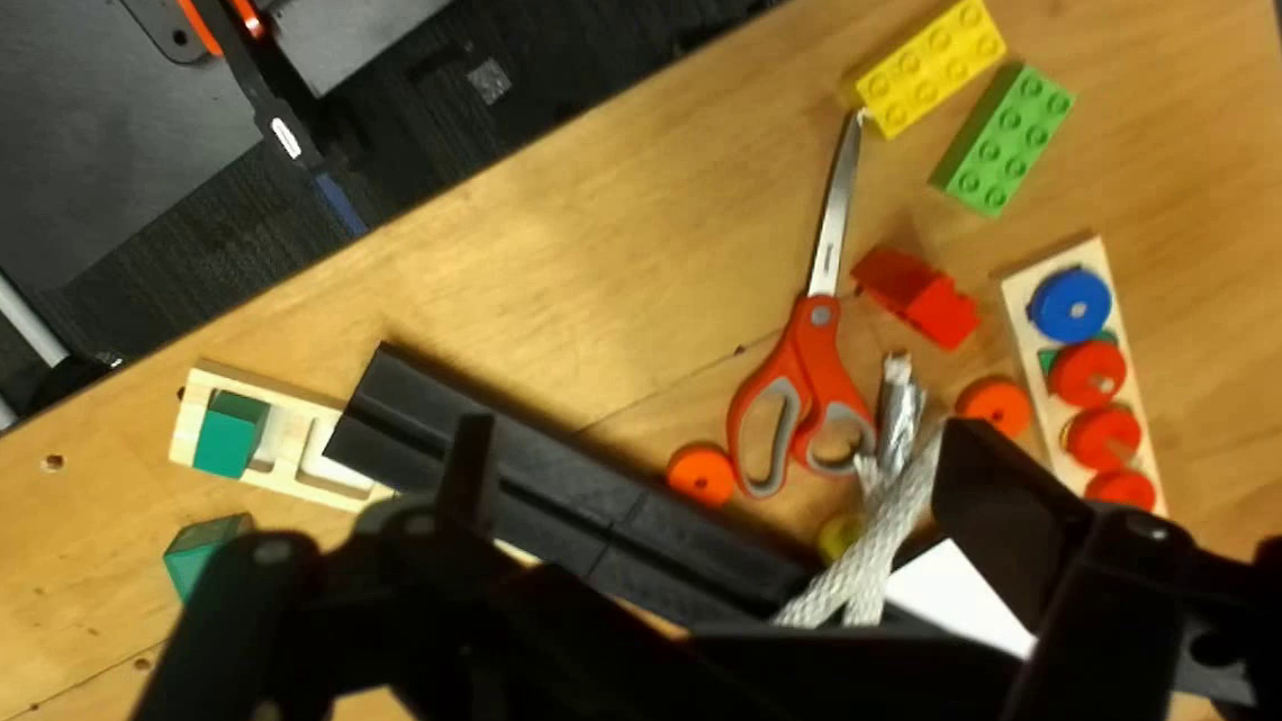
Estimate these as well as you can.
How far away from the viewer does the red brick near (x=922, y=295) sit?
36 centimetres or so.
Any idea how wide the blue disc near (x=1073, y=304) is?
Just about 4 centimetres.
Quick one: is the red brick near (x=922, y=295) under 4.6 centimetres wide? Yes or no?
yes
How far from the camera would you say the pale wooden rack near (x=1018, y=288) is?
The pale wooden rack near (x=1018, y=288) sits about 42 centimetres away.
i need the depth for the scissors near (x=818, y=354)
Looks like 43 centimetres.
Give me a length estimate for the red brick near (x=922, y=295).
Looks like 7 centimetres.
